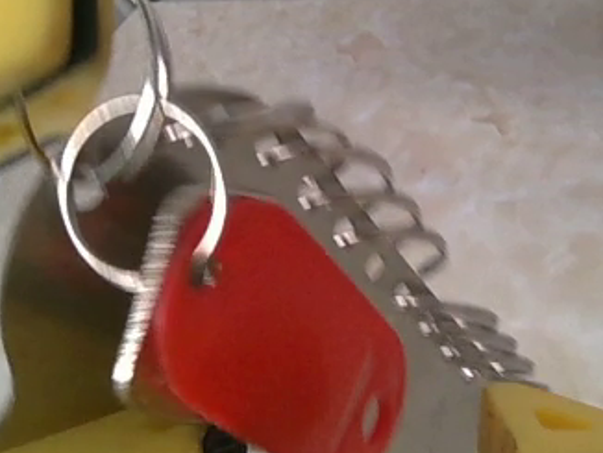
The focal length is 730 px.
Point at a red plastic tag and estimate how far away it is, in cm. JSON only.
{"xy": [274, 350], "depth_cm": 7.7}
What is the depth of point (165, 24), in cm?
74.0
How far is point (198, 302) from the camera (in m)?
0.07
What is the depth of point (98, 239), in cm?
7.8
